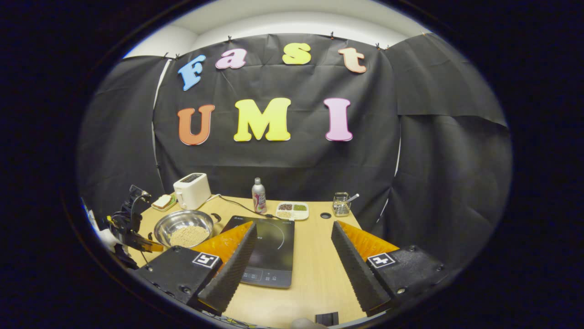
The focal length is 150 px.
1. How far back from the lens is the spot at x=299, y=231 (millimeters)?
About 536 mm from the camera.
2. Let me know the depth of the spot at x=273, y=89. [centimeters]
The spot at x=273, y=89 sits about 76.9 cm away.
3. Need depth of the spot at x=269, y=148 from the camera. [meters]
About 0.843 m from the camera.
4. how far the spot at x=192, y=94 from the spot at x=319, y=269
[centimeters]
127.8 cm
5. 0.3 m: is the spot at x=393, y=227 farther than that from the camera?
yep
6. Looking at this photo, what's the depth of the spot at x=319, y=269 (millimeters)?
About 340 mm.
